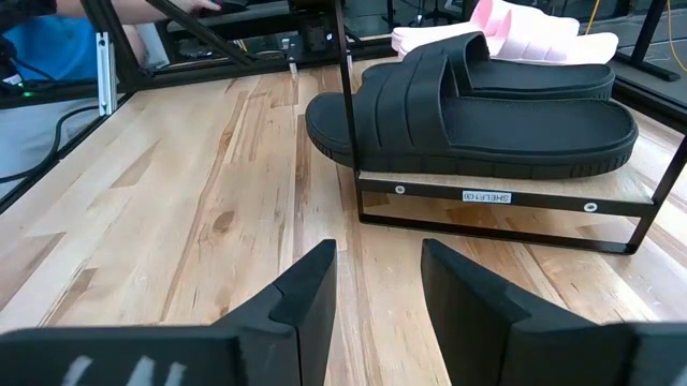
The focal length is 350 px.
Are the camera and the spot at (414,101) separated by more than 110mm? yes
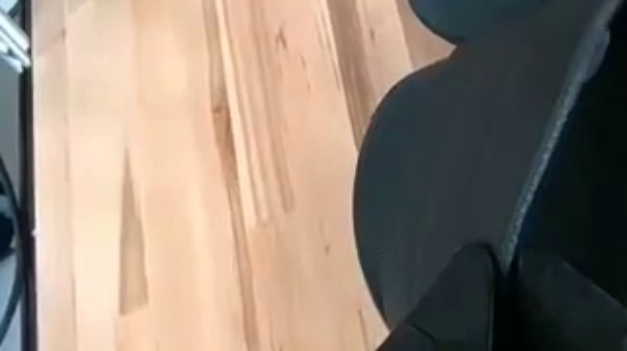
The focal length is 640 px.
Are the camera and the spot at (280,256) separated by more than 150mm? yes
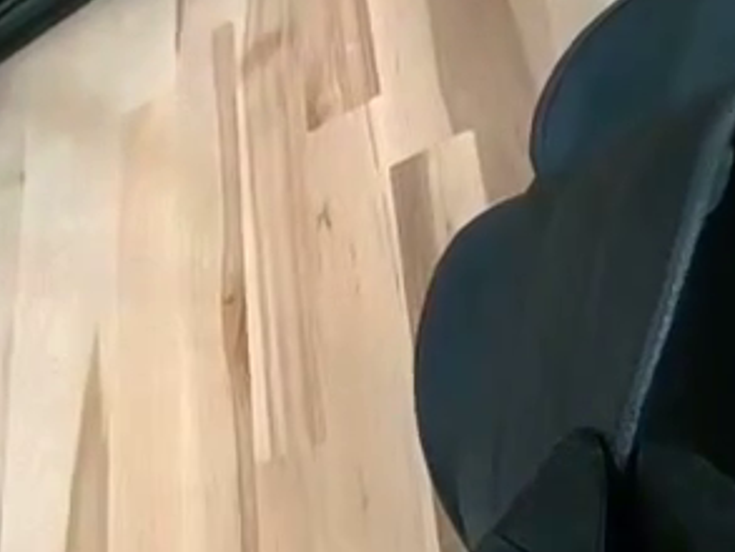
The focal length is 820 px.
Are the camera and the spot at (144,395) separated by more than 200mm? yes
